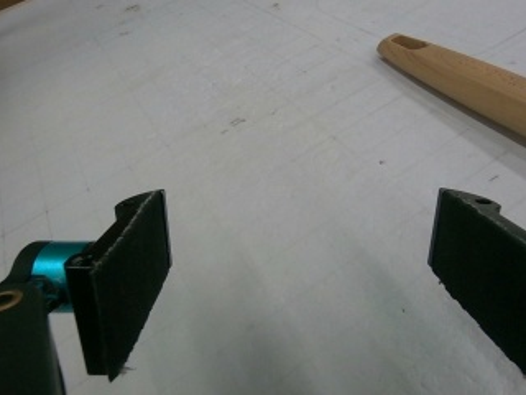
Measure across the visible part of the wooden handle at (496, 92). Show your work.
Physical size: about 2.0 cm
Edges: (487, 115), (505, 71)
Size in the image = sqrt((505 - 487)^2 + (115 - 71)^2) = 48 px
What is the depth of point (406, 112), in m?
0.18
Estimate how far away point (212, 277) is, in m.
0.14
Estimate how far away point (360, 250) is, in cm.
13.8
